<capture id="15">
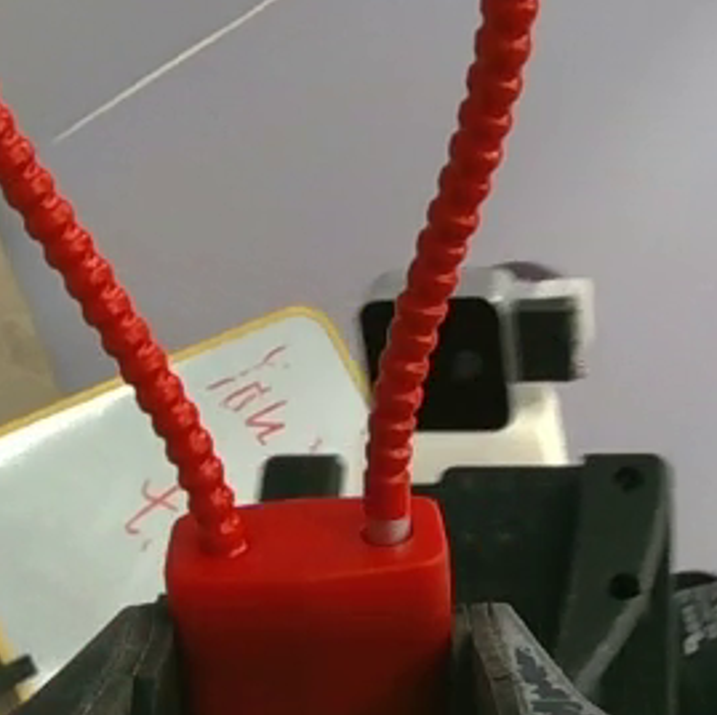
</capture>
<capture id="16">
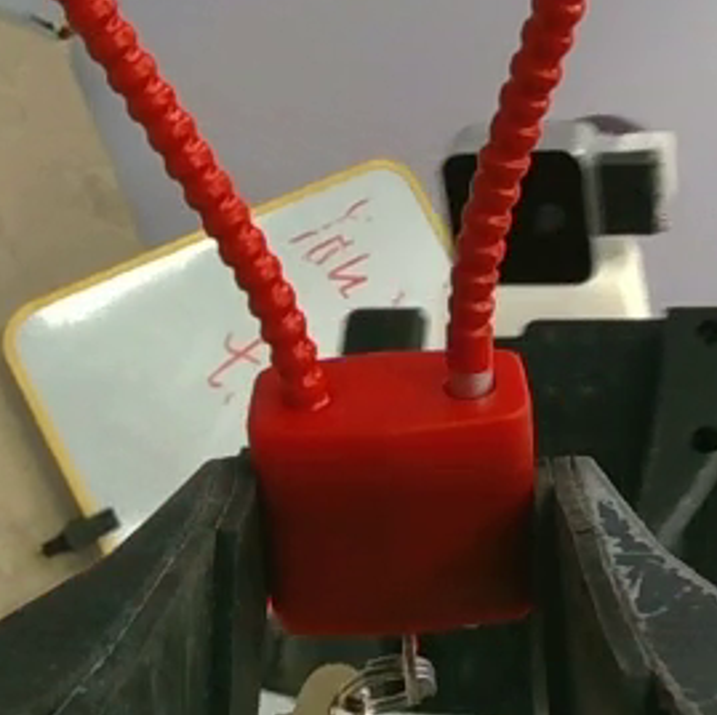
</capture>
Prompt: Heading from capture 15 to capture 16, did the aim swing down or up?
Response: down

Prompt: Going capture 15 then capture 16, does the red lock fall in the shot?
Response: no

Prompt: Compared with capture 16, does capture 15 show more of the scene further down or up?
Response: up

